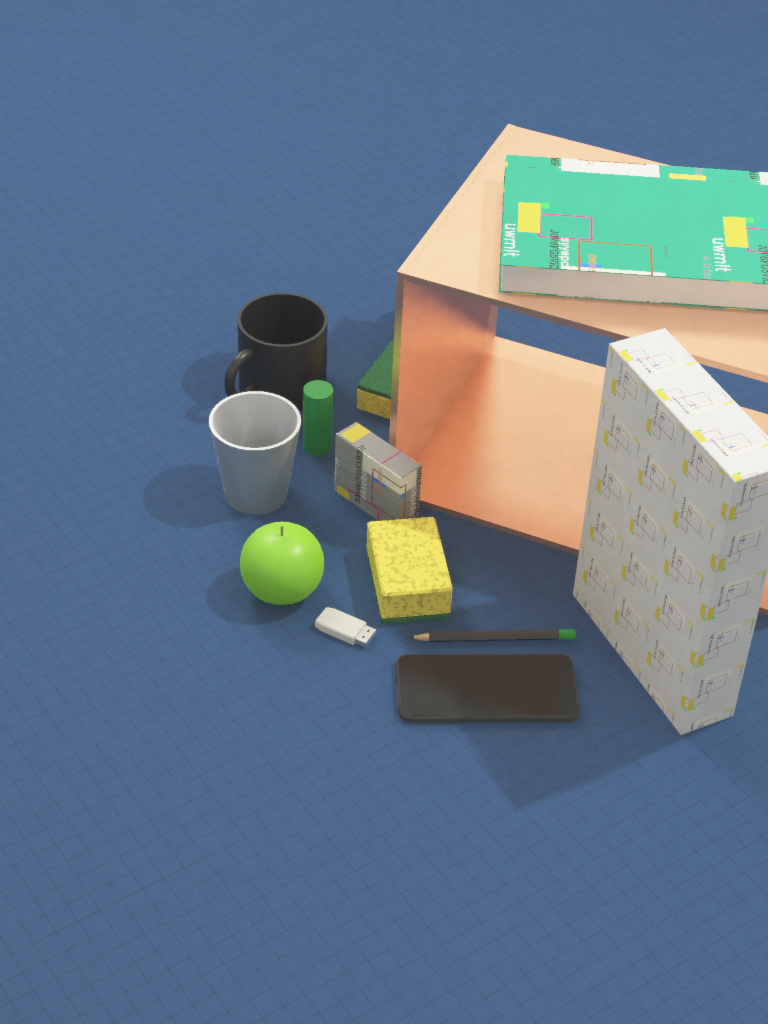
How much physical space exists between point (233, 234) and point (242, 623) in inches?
23.23

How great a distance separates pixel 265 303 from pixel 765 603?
0.57 m

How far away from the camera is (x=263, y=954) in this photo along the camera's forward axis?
4.527 ft

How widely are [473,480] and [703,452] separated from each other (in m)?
0.40

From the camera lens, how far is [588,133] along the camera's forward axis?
223.9 cm

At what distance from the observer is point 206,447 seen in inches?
70.68

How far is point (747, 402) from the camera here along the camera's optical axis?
1874 mm

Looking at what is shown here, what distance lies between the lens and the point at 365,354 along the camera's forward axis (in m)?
1.91

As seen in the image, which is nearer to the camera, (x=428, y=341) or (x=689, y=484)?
(x=689, y=484)

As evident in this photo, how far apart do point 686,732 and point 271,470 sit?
43.4cm

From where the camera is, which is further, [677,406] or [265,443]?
[265,443]

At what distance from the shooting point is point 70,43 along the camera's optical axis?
92.70 inches

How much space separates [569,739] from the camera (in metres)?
1.54

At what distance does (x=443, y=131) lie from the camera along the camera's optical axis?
2.23 metres

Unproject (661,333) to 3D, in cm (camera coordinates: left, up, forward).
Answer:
(-21.9, 14.1, 148.8)

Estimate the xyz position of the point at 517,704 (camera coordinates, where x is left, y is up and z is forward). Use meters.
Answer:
(-0.110, -0.159, 1.557)

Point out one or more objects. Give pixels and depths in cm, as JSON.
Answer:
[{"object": "pencil", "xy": [497, 635], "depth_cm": 161.6}, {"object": "mug", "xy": [277, 360], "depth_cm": 179.4}]

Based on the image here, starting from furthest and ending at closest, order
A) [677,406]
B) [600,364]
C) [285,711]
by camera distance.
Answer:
[600,364], [285,711], [677,406]
